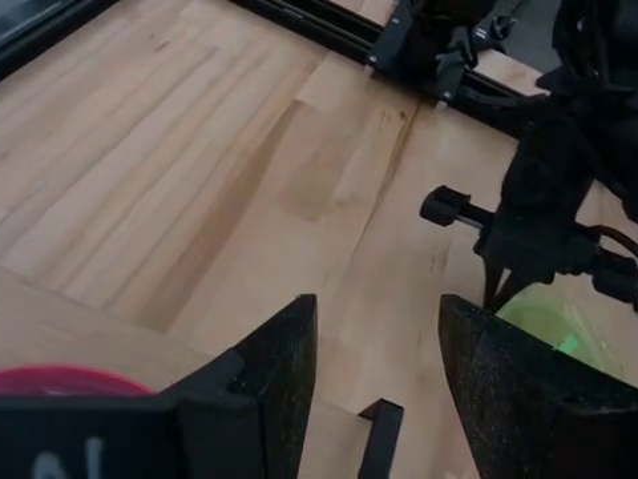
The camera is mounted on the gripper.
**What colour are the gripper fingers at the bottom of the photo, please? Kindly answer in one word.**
Black

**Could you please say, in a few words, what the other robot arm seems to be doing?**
Handling a green dish

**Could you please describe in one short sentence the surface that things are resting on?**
Things are resting on a light wooden surface with visible grain.

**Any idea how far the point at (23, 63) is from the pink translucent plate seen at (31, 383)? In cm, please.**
41.6 centimetres

